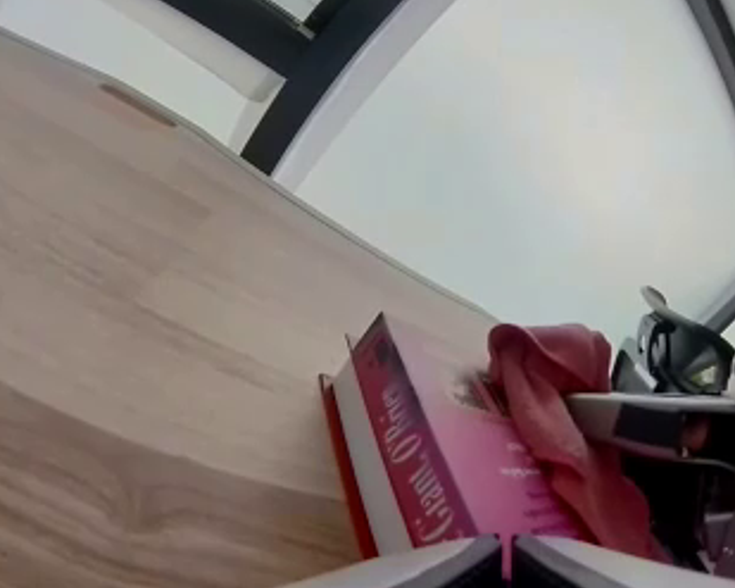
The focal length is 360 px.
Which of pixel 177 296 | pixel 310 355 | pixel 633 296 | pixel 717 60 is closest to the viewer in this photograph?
pixel 177 296

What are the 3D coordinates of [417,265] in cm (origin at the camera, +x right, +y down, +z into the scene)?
(13.4, -8.1, 101.0)

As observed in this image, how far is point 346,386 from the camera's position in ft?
0.659

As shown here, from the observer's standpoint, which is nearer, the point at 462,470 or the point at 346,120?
the point at 462,470

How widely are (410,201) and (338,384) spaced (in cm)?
78.5

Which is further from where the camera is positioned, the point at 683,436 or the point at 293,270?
the point at 293,270

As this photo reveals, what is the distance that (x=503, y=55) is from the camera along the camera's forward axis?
766 mm

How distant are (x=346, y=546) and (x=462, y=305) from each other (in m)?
0.482

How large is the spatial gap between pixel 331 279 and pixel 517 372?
224 millimetres

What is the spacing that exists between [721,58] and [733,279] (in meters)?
0.928

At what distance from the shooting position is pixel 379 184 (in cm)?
91.6

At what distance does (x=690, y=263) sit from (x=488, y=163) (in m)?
0.895

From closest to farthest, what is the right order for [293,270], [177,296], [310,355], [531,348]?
[531,348] < [177,296] < [310,355] < [293,270]

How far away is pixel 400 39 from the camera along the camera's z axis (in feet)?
2.496

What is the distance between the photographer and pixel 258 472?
153 mm

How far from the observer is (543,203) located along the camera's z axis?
0.921m

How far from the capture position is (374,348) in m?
0.184

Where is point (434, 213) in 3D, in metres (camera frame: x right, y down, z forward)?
(0.166, -0.214, 0.945)

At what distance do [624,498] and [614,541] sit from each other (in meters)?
0.029

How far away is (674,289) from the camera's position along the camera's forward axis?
40.85 inches

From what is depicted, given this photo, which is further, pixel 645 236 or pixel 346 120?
pixel 645 236

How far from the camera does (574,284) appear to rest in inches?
40.71

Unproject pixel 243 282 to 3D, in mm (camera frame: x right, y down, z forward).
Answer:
(-90, -10, 278)
